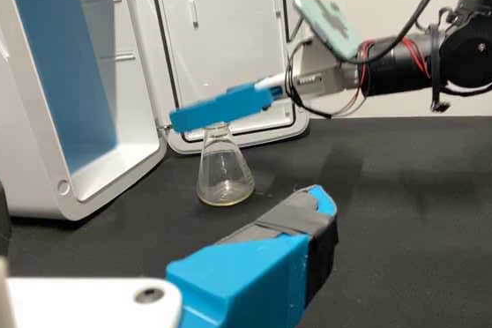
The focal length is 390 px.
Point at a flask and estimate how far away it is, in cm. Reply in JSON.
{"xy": [223, 172], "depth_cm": 52.3}
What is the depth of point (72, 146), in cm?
63.4
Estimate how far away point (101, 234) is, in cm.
48.5
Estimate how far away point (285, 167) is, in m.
0.625
